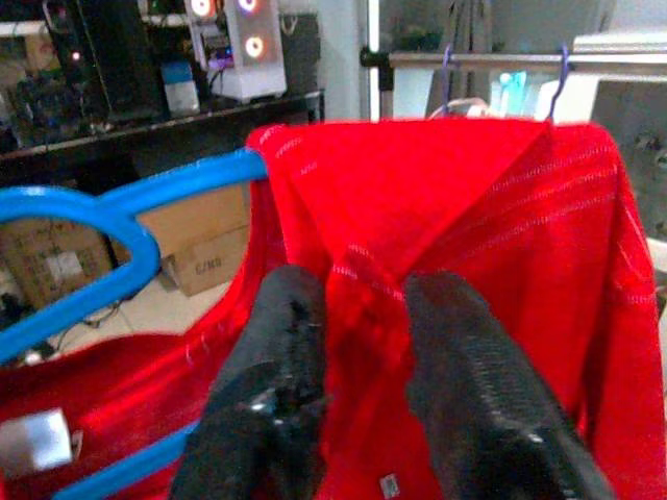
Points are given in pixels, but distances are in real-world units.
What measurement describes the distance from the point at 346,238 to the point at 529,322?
0.203ft

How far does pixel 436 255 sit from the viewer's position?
0.105 metres

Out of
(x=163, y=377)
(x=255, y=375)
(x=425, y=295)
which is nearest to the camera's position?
(x=255, y=375)

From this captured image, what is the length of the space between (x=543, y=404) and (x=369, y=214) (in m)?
0.056

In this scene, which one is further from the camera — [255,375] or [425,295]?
[425,295]

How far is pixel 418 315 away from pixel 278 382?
35mm

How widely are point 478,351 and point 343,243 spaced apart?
0.045 metres

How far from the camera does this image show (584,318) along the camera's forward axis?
4.76 inches

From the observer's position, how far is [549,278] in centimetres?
11.7

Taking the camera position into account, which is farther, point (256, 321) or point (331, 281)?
point (331, 281)

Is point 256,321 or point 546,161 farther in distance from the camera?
point 546,161

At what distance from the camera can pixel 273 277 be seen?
0.089 meters

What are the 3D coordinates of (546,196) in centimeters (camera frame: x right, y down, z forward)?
(5.7, -1.3, 11.1)

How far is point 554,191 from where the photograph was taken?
11.1 cm

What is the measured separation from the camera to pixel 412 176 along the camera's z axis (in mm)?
103

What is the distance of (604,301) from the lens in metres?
0.119

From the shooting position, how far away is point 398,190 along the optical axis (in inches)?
4.04

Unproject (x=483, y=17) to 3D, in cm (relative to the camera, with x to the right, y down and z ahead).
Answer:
(42.5, -64.8, 118.3)

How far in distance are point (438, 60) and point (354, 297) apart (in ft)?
1.920

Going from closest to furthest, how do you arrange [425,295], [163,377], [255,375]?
[255,375]
[425,295]
[163,377]

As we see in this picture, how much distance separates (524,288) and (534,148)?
0.039m

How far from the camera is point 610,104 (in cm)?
83.4

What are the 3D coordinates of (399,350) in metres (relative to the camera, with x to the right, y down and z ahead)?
(0.017, 0.028, 0.109)
